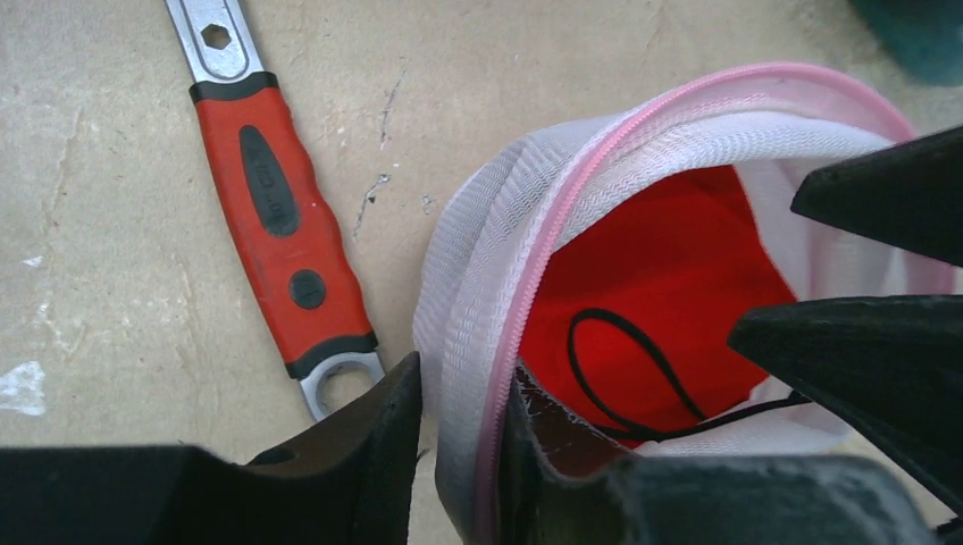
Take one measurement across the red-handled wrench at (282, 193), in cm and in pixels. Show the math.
Physical span ≈ 3.2 cm
Edges: (226, 216), (315, 181)
Span in pixels = √((315 - 226)² + (216 - 181)²) = 96 px
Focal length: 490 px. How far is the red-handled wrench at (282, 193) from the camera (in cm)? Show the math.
Depth = focal length × physical span / span in pixels = 490 × 3.2 / 96 = 16.3 cm
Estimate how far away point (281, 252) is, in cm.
17.0
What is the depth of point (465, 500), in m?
0.111
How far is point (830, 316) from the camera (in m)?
0.096
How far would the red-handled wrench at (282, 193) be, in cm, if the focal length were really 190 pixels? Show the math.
Depth = focal length × physical span / span in pixels = 190 × 3.2 / 96 = 6.3 cm
